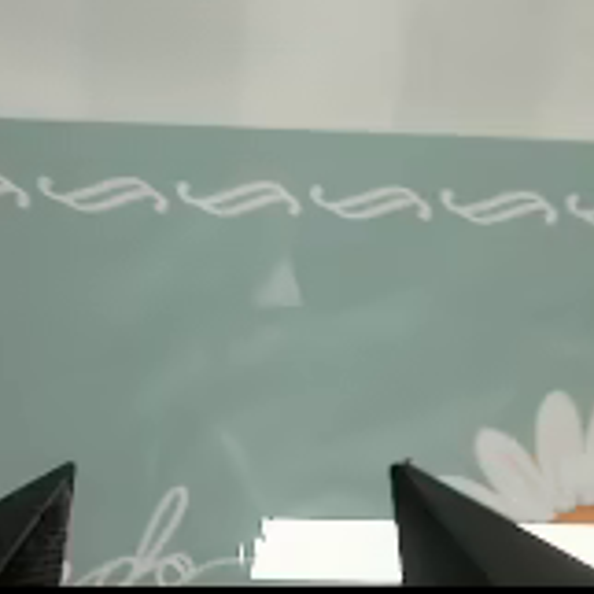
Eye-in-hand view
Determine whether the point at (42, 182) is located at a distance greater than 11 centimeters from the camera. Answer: yes
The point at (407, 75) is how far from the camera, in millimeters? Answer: Approximately 233 millimeters.
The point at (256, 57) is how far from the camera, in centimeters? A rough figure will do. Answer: Somewhere near 23 centimeters.
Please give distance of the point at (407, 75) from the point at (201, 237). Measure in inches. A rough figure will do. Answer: Straight line: 3 inches.
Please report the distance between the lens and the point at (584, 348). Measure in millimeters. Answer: It's 266 millimeters away.
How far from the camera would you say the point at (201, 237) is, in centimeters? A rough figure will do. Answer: The depth is 24 centimeters.
